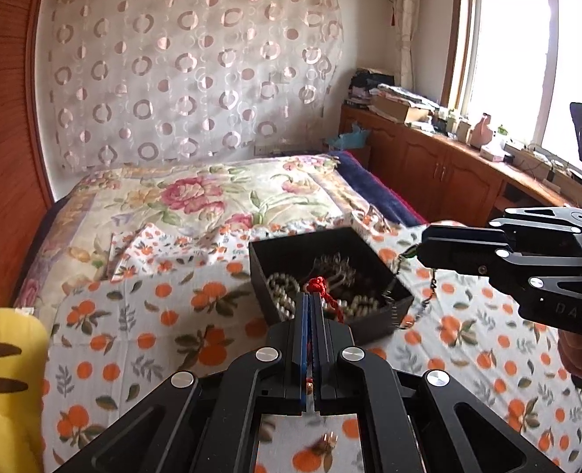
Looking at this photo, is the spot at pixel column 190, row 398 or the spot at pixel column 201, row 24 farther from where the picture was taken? spot at pixel column 201, row 24
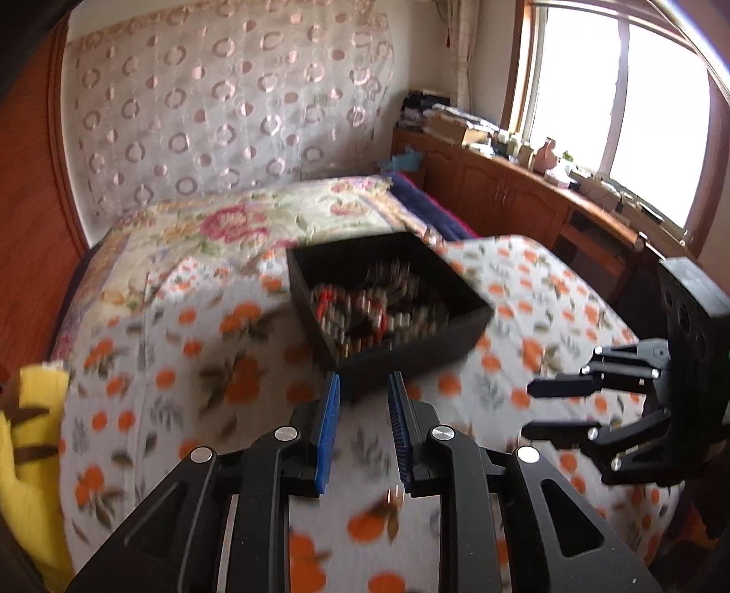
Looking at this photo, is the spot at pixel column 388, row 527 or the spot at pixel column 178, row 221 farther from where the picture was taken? spot at pixel column 178, row 221
